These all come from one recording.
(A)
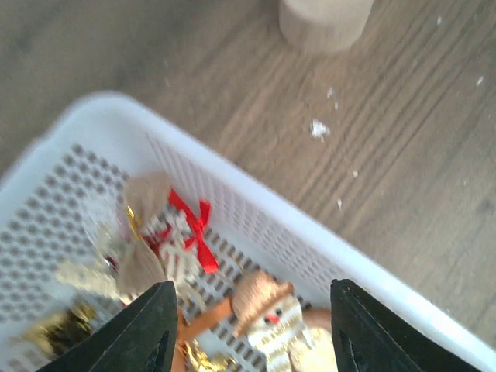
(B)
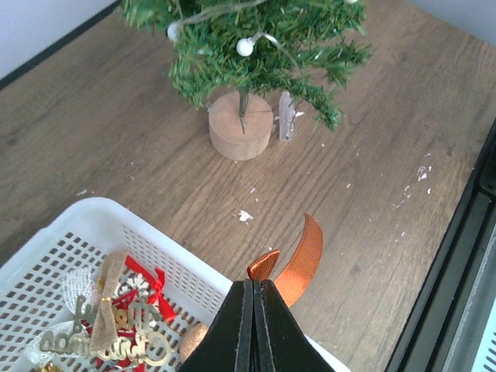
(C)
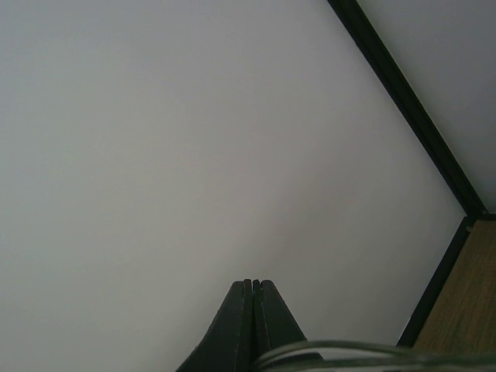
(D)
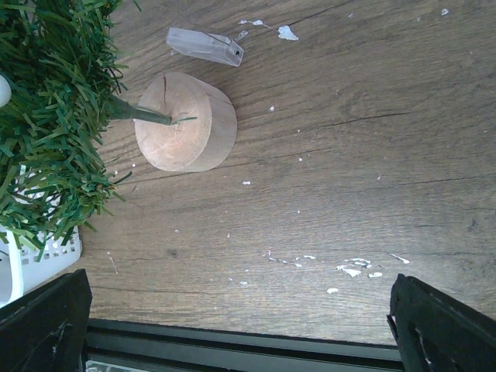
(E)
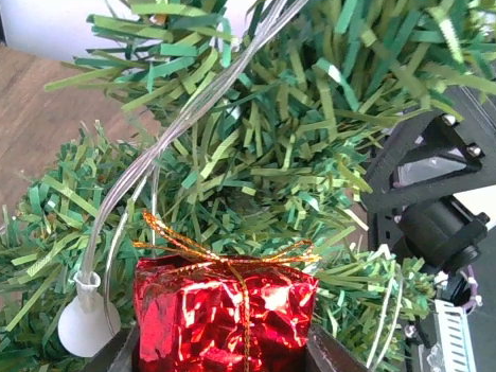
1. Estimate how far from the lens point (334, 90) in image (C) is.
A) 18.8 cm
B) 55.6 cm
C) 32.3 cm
B) 55.6 cm
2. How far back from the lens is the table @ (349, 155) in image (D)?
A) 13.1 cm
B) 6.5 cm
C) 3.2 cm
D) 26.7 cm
D) 26.7 cm
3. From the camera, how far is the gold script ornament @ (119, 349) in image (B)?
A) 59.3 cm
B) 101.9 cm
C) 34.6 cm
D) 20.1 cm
C) 34.6 cm
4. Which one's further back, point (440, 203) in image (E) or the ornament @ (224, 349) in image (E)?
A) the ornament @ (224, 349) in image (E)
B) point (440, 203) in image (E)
B) point (440, 203) in image (E)
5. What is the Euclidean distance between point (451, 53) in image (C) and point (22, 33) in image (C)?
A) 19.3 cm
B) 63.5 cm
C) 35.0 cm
B) 63.5 cm
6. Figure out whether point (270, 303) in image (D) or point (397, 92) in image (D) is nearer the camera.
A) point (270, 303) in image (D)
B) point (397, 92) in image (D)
B) point (397, 92) in image (D)
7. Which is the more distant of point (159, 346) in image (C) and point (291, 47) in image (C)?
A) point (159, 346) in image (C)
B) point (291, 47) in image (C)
B) point (291, 47) in image (C)
